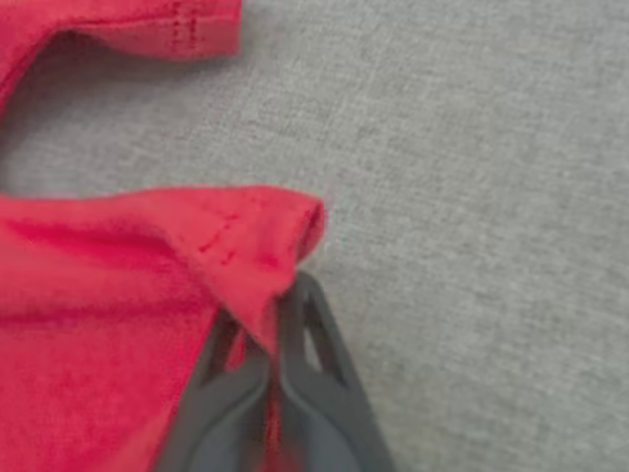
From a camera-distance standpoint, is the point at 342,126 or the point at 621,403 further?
the point at 342,126

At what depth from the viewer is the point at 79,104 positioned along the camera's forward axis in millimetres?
164

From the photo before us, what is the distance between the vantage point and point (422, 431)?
0.390 feet

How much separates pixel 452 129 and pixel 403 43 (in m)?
0.030

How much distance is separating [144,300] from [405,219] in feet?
0.191

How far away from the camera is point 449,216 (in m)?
0.138

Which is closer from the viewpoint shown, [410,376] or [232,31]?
[410,376]

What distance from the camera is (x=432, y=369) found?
12.4 cm

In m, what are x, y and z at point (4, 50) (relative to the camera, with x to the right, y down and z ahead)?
(-0.076, -0.045, 0.152)

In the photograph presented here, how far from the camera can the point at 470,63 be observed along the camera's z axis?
0.158m

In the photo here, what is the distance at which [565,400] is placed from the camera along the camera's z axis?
0.119 m

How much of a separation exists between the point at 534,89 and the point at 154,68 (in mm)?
95

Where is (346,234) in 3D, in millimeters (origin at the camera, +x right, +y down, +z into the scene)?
(7, 0, 138)

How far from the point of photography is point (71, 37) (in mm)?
175

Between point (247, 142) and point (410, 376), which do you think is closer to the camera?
point (410, 376)

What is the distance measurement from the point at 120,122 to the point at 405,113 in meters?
0.071

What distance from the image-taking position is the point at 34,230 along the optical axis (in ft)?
0.438

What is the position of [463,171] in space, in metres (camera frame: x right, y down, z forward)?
(0.033, -0.014, 0.143)

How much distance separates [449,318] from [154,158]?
0.259 feet

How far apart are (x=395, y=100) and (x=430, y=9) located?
32 mm

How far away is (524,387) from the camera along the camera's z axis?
0.121m
